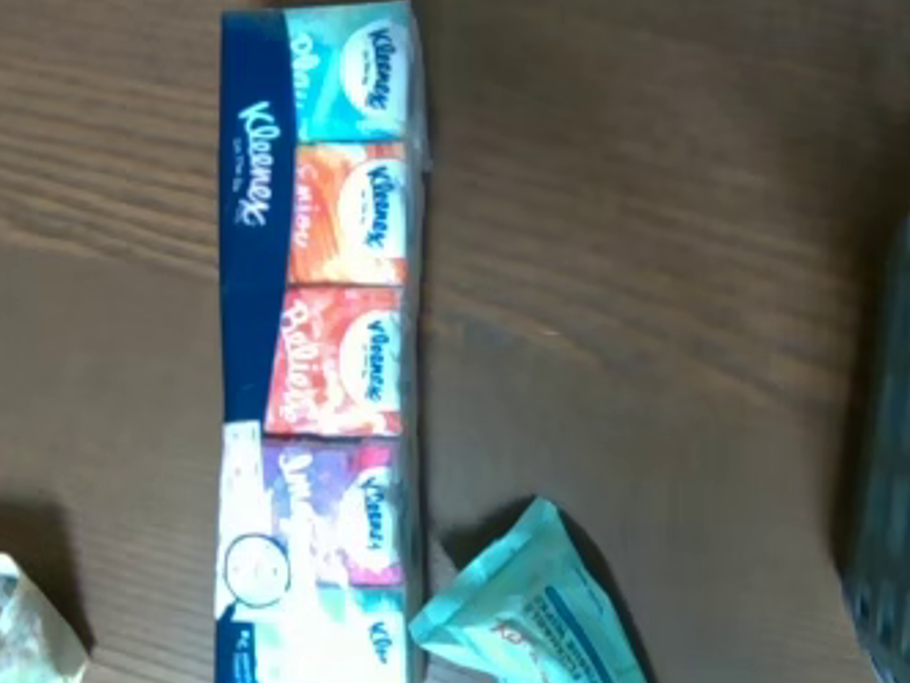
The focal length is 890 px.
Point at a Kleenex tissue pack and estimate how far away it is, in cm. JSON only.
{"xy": [319, 97], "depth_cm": 32.8}
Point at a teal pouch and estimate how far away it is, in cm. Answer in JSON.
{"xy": [519, 624], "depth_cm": 32.8}
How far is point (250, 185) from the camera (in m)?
0.330
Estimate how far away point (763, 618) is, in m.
0.372
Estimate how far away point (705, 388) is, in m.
0.375
